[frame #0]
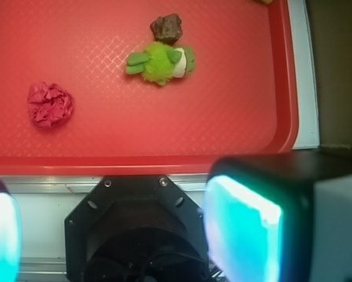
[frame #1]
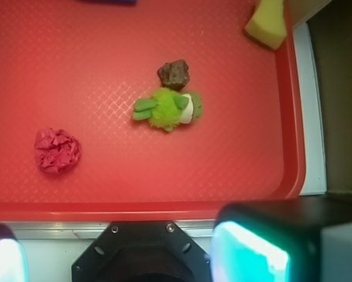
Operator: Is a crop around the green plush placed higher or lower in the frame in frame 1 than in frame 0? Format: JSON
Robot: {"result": "lower"}
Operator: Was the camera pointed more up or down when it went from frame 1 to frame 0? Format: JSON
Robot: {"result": "down"}
